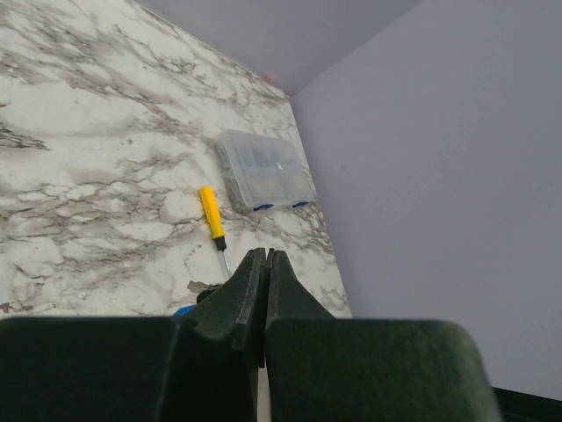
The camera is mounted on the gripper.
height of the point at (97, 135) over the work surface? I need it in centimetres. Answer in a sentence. It's 0.0 centimeters up.
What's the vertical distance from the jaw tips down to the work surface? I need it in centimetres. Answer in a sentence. The tips are 27.2 centimeters up.
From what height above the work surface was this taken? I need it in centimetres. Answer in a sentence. It's 36.5 centimeters up.
